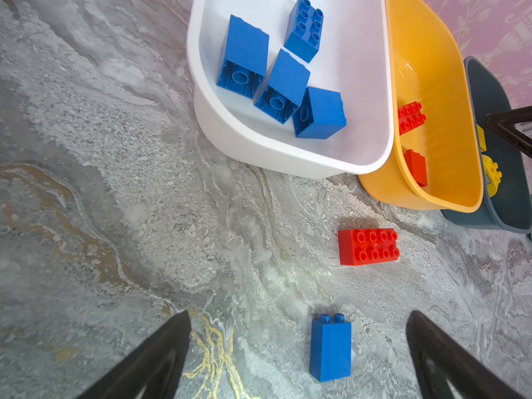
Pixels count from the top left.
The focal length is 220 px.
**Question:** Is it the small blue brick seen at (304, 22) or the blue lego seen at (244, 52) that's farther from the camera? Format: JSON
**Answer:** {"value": "small blue brick"}

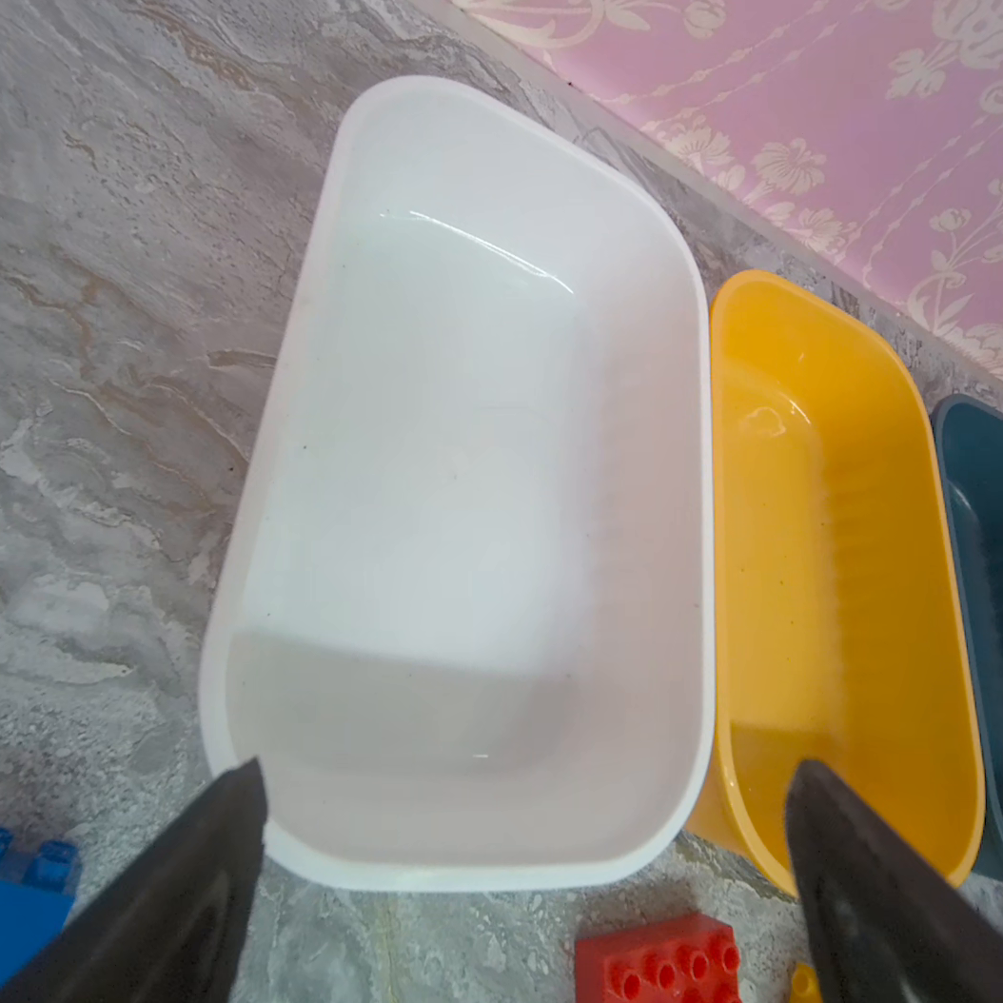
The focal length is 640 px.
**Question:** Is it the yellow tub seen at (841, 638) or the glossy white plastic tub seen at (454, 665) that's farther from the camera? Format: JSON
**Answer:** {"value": "yellow tub"}

